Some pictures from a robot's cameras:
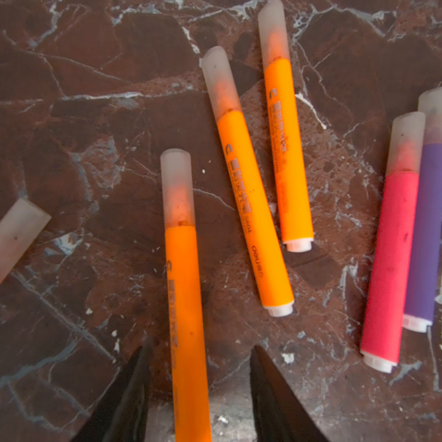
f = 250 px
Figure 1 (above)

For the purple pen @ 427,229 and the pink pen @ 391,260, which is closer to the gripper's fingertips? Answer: pink pen
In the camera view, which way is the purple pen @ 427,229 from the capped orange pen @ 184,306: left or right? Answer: right
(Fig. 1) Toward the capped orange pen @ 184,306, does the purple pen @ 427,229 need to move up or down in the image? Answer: down
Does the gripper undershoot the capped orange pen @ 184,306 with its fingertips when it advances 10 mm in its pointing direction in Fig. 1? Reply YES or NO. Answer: YES.
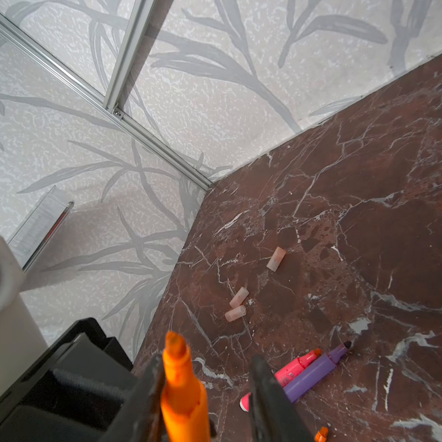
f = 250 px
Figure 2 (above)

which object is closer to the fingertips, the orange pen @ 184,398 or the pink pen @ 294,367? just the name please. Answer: orange pen
